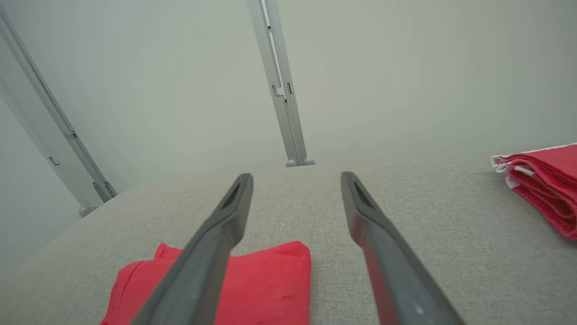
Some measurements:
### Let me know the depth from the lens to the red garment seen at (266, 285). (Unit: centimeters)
20.7

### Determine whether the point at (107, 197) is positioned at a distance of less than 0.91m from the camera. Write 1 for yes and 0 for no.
0

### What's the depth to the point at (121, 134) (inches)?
37.2

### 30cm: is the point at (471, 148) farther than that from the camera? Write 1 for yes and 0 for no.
1

